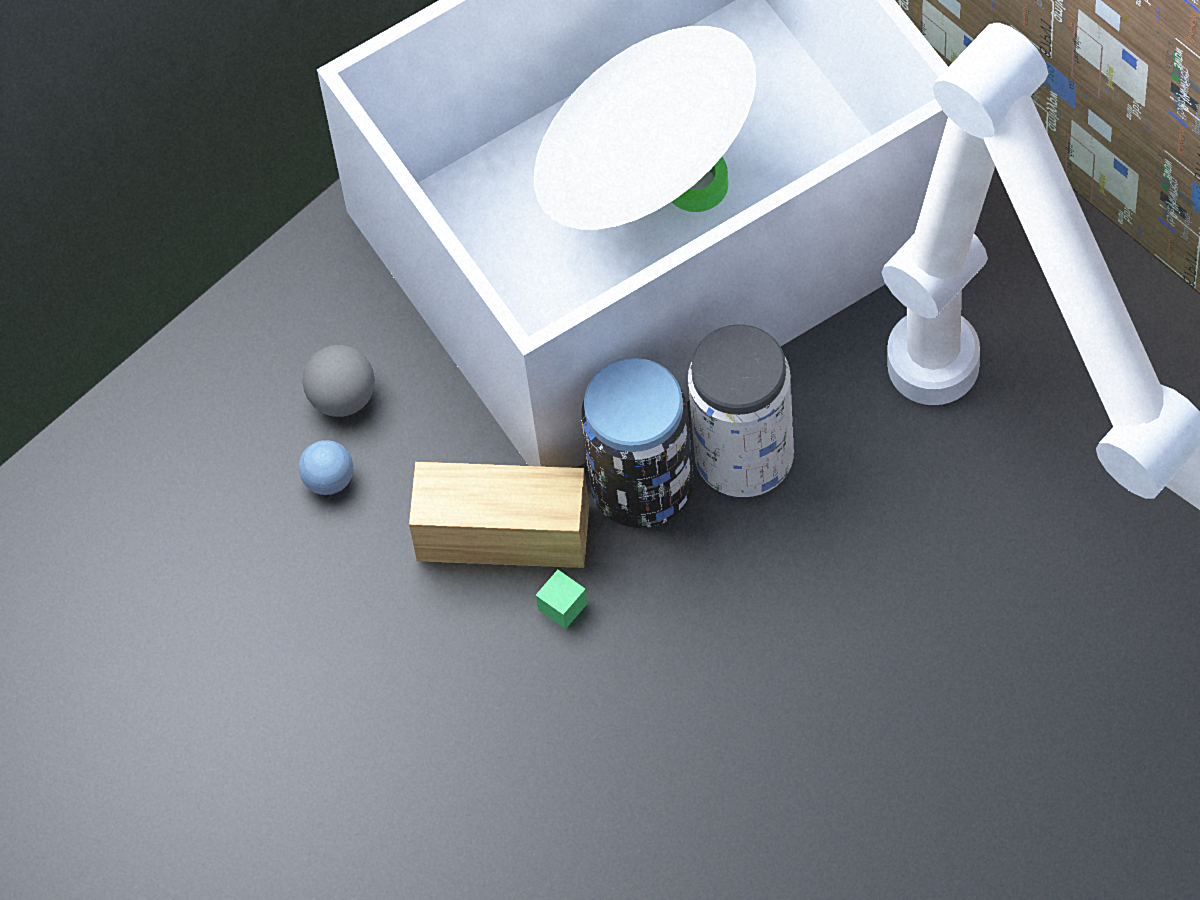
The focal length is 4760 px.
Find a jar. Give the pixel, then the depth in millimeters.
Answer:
[741,411], 3588 millimeters

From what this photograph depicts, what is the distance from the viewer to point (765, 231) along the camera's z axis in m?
3.602

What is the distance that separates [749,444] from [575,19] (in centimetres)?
40.1

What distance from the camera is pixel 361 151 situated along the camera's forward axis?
3.672 m

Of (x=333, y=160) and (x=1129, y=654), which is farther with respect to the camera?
(x=333, y=160)

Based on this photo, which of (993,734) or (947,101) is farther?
(993,734)

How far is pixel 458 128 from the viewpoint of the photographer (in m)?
3.828

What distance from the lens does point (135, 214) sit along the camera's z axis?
166.96 inches

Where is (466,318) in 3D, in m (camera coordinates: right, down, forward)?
(-0.102, -0.101, 3.652)

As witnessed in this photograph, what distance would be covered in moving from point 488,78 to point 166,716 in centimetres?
57.2

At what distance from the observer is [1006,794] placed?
3592 mm

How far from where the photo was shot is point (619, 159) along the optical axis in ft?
12.217

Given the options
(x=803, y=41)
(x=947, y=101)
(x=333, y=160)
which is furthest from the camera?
(x=333, y=160)

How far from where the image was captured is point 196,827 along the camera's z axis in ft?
11.868

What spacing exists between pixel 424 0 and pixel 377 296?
2.065 feet

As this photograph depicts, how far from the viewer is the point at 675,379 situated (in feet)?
11.835

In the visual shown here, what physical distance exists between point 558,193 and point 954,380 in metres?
0.342

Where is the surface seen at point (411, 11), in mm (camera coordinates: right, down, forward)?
(-173, -402, 4371)
